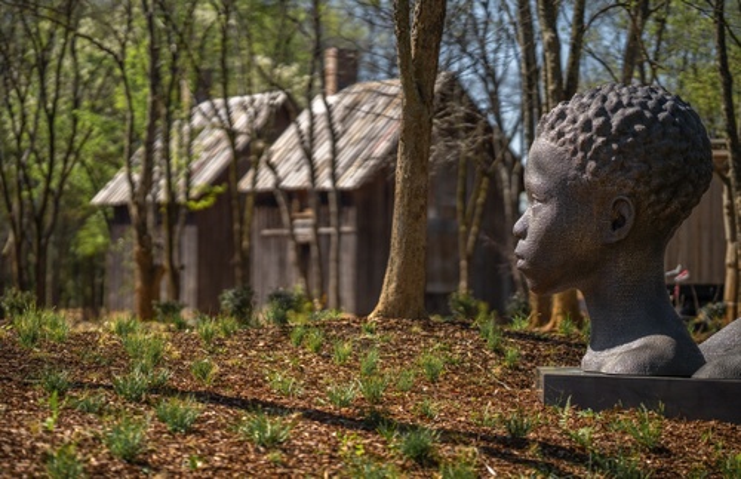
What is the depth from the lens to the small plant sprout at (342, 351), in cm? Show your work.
Opposite edges: (340, 339), (340, 364)
Actual size across the line of sight ≈ 19.9 cm
Size in pixels = 364 - 339 = 25 px
Focal length ≈ 1320 px
Distance from the camera = focal length · actual size / size in pixels = 1320 · 19.9 / 25 = 1050.7 cm
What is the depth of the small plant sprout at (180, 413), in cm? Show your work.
Opposite edges: (155, 412), (200, 412)
Actual size across the line of sight ≈ 27.1 cm
Size in pixels = 200 - 155 = 45 px
Distance from the camera = focal length · actual size / size in pixels = 1320 · 27.1 / 45 = 794.9 cm
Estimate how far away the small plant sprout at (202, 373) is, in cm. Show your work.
Opposite edges: (189, 369), (218, 369)
Actual size across the line of sight ≈ 20.9 cm
Size in pixels = 218 - 189 = 29 px
Distance from the camera = focal length · actual size / size in pixels = 1320 · 20.9 / 29 = 951.3 cm
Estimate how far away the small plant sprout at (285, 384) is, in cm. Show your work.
Opposite edges: (268, 381), (302, 388)
Actual size across the line of sight ≈ 25.3 cm
Size in pixels = √((302 - 268)² + (388 - 381)²) = 35 px
Distance from the camera = focal length · actual size / size in pixels = 1320 · 25.3 / 35 = 954.2 cm
